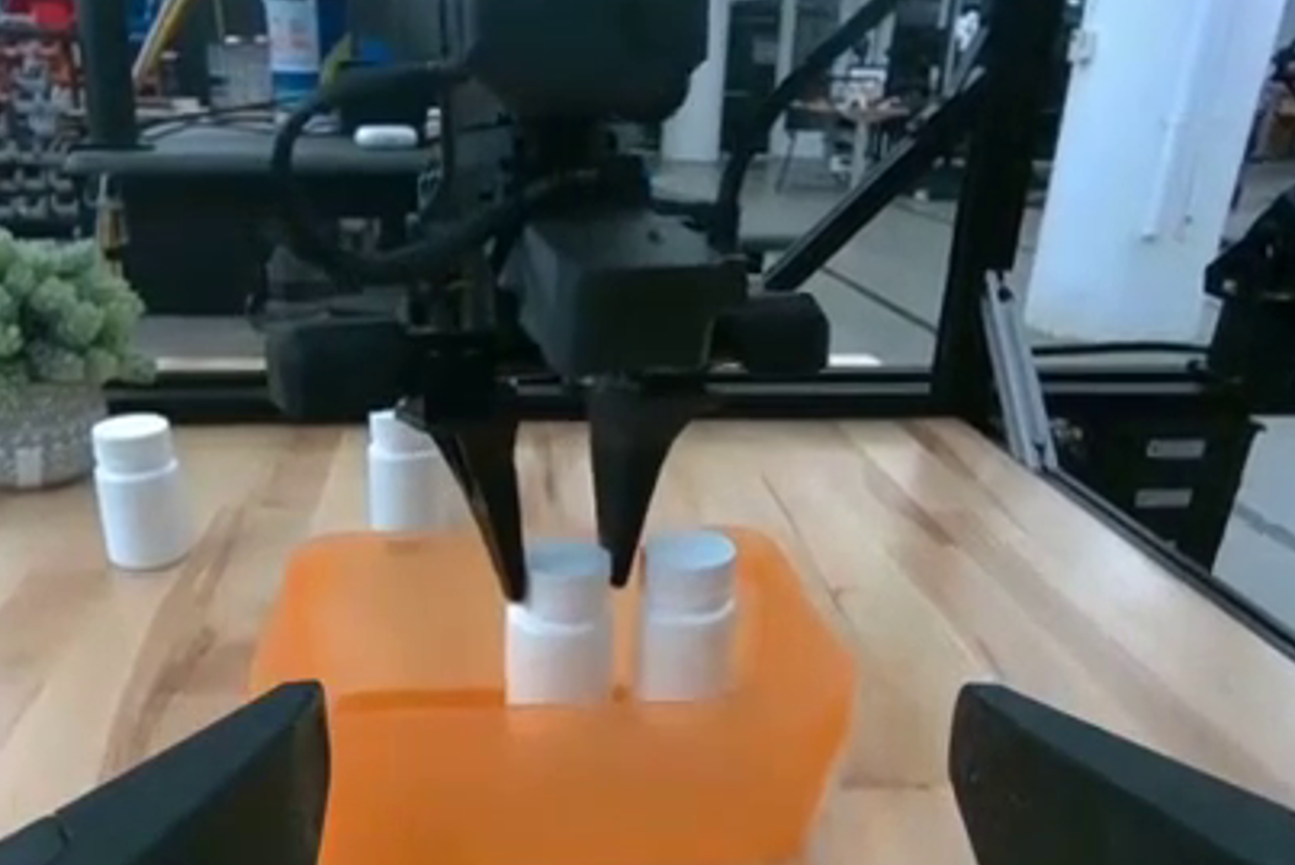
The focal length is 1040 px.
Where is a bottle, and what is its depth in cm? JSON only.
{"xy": [146, 506], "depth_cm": 54.5}
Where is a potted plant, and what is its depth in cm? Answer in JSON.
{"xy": [11, 310], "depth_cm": 59.3}
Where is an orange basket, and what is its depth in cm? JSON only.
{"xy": [625, 789], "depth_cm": 33.0}
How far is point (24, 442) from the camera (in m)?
0.630
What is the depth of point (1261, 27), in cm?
273.1
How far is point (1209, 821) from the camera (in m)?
0.074
